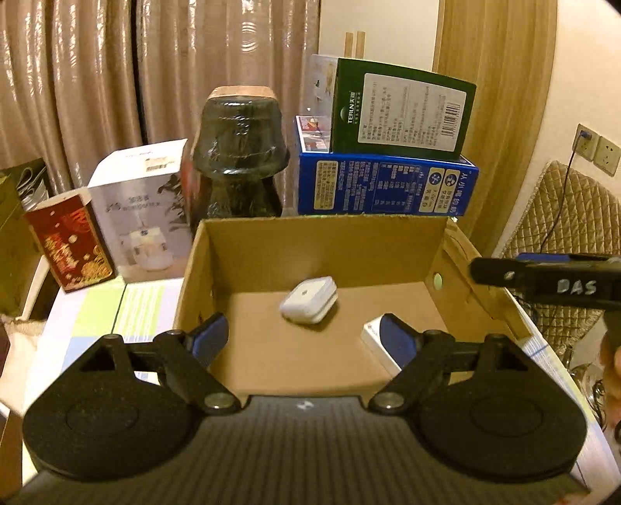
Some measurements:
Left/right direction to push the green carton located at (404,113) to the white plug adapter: left.
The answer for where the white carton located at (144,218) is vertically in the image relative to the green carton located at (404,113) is down.
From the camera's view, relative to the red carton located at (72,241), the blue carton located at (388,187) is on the right.
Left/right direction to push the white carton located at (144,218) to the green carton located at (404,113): right.
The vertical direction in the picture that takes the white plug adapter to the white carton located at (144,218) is up.
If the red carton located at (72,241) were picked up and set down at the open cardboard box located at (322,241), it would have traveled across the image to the right.
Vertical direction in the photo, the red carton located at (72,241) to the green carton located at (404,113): up.
